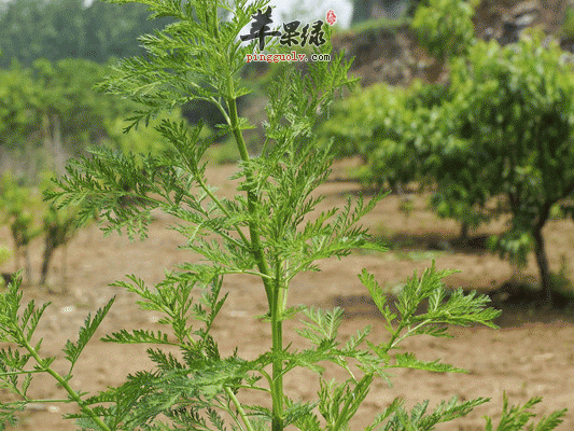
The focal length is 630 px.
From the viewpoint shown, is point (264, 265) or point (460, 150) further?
point (460, 150)

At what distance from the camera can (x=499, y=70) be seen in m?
5.15

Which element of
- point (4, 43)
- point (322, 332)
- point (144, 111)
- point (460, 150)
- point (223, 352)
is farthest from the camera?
point (4, 43)

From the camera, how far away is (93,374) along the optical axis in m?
3.91

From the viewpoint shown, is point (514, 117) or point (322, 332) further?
point (514, 117)

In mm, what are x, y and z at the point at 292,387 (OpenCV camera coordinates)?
(32, 1018, 3732)

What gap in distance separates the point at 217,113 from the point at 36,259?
52.0ft

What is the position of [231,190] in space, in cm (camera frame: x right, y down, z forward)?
(-137, -62, 1536)

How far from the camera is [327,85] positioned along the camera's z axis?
1139 mm

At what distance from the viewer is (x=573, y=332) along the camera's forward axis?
4.51 metres

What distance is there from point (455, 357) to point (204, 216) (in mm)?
3515

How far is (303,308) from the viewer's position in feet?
4.03

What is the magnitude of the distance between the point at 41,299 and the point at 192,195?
5.35 m

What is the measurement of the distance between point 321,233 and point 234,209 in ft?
0.60

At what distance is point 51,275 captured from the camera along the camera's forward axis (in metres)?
7.04

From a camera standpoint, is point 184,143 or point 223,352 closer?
point 184,143

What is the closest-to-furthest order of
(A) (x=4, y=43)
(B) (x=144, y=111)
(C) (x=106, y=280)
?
(B) (x=144, y=111), (C) (x=106, y=280), (A) (x=4, y=43)

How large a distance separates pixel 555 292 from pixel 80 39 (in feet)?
125

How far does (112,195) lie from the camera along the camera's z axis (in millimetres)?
1132

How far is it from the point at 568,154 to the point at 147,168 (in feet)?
15.4

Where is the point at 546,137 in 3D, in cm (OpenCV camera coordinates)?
(211, -63, 511)

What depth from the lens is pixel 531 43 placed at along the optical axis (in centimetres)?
529

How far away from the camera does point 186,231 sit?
1066 mm
